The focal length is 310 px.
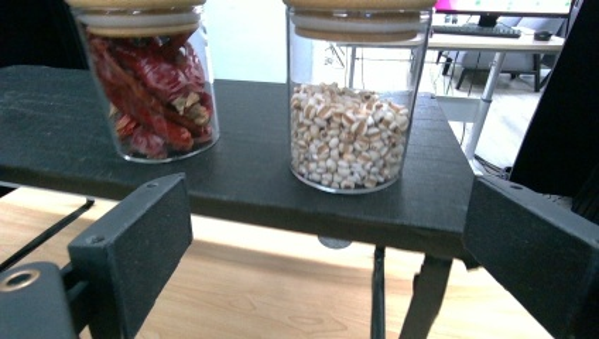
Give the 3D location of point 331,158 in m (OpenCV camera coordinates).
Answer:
(0.014, -0.005, 0.135)

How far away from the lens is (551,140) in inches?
44.21

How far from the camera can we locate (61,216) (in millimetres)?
383

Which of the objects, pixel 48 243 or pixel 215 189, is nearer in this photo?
pixel 215 189

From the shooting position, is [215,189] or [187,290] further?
[187,290]

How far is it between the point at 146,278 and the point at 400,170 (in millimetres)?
121

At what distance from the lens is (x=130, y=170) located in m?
0.153

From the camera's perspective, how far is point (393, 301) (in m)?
0.315

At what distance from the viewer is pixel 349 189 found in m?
0.139

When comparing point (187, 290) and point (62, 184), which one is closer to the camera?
point (62, 184)

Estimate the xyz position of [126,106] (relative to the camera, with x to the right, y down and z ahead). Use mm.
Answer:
(-86, -32, 153)

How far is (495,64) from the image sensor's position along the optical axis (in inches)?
61.55

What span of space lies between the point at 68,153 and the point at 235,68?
1565 millimetres

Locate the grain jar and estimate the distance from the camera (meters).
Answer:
[352, 99], 0.127 meters

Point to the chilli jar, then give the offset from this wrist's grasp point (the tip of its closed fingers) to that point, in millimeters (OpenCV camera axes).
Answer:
[151,79], offset (-80, -50, 36)

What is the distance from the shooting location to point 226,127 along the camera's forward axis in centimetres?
20.6

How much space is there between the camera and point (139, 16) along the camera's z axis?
0.139 metres

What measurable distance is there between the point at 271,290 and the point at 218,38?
153.6 cm

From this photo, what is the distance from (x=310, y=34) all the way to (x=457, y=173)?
0.101 metres
